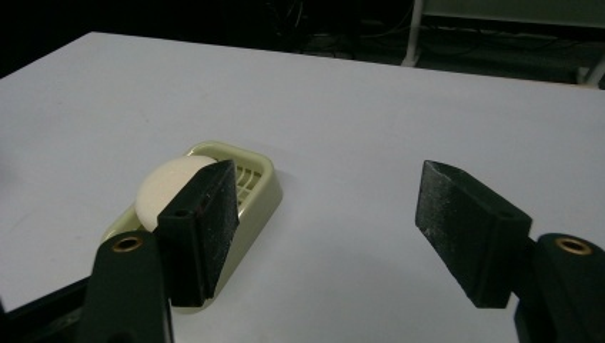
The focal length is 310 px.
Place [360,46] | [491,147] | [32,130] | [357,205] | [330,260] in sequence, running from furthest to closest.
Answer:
[360,46], [32,130], [491,147], [357,205], [330,260]

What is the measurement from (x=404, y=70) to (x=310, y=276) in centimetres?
26.9

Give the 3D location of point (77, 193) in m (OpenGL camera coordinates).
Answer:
(-0.212, -0.020, -0.292)

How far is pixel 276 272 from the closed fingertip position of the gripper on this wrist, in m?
0.123

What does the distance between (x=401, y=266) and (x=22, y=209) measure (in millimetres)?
339

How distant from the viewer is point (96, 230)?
0.259 meters

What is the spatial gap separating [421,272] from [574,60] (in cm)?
172.6

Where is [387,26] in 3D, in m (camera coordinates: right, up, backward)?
(0.452, 0.764, -1.615)

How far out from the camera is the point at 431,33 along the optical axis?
1.696 m

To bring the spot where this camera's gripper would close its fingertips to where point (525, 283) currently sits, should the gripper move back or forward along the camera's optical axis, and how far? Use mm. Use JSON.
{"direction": "back", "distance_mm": 45}

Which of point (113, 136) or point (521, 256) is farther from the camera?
point (113, 136)

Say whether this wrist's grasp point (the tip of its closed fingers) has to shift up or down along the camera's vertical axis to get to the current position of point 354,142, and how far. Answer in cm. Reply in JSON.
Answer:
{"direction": "up", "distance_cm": 3.7}

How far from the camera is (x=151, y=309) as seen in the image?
0.051m

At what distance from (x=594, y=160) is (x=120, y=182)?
0.412 metres

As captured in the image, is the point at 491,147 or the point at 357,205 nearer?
the point at 357,205

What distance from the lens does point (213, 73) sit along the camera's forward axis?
413mm

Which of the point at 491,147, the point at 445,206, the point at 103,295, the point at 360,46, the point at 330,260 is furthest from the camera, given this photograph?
the point at 360,46

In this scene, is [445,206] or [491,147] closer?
[445,206]

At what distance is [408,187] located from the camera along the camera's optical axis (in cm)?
25.1

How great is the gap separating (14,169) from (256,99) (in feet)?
0.880

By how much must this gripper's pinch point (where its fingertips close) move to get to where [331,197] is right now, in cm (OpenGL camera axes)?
(1.6, -1.3, -14.1)

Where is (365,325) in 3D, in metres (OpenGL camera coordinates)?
(0.039, -0.093, -0.187)

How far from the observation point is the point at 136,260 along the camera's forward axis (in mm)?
62

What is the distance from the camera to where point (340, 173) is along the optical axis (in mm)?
269

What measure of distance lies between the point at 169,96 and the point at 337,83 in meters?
0.210

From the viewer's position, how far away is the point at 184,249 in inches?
2.79

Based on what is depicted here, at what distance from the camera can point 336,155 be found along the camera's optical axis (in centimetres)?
28.5
